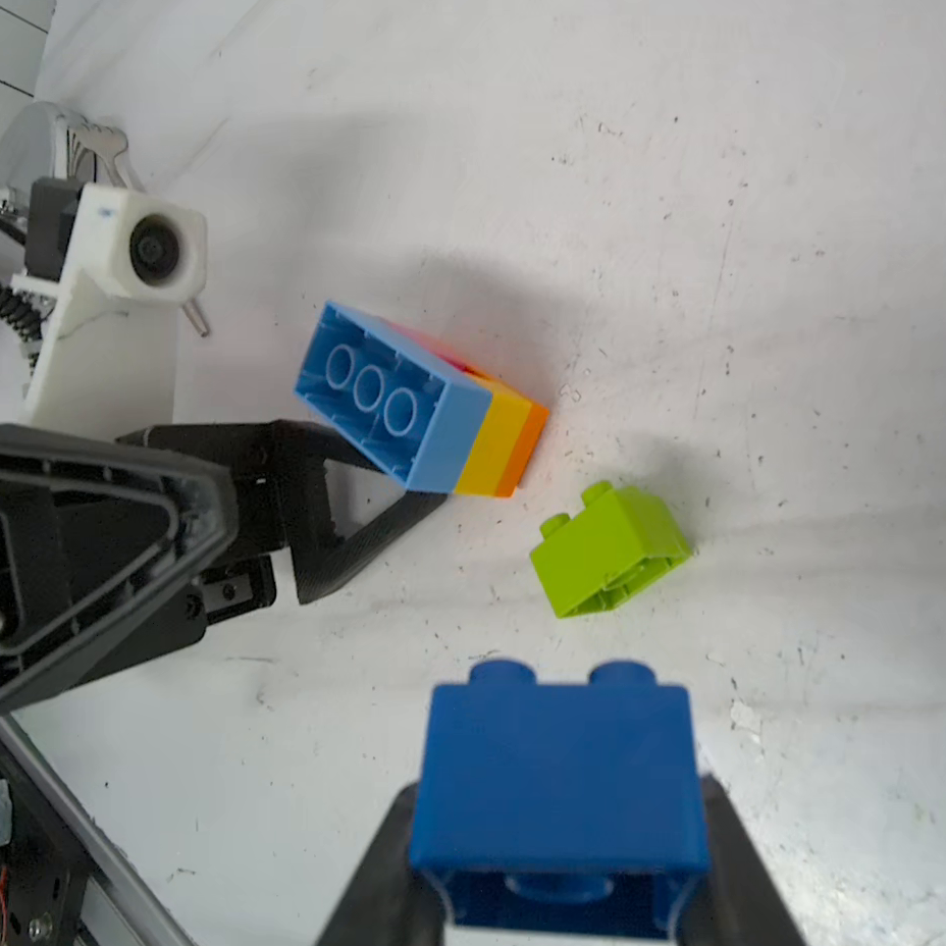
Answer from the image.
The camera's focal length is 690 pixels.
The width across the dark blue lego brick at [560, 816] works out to 31 mm.
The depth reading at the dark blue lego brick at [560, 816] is 73 mm.
